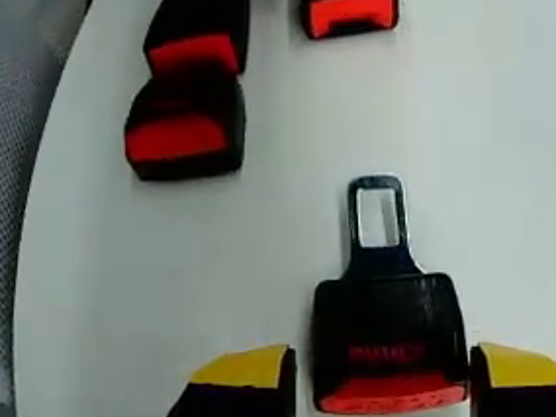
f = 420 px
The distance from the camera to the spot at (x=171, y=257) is 6.8 inches.
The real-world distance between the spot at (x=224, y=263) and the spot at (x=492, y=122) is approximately 5.3 inches.
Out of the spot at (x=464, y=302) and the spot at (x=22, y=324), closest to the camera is the spot at (x=464, y=302).
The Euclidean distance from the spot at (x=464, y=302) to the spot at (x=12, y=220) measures 9.4 inches.
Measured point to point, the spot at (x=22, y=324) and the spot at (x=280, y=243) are 5.4 inches apart.
